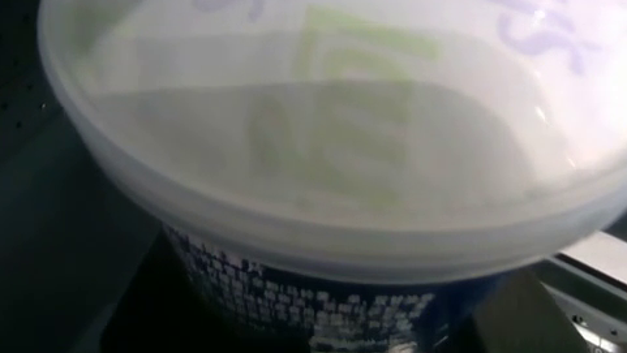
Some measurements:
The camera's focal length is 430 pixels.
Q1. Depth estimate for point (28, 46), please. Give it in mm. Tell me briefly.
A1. Looking through the camera, point (28, 46) is about 312 mm away.

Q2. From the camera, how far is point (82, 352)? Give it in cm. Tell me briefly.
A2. Point (82, 352) is at a depth of 26.1 cm.

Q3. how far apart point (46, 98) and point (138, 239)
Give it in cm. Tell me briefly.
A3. Between point (46, 98) and point (138, 239), the distance is 15.9 cm.

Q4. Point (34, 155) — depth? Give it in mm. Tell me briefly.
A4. Measured from the camera, point (34, 155) is 332 mm away.

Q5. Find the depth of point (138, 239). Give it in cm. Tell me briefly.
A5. From where the picture was taken, point (138, 239) is about 30.3 cm away.

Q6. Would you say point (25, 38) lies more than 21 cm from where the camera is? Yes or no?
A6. yes

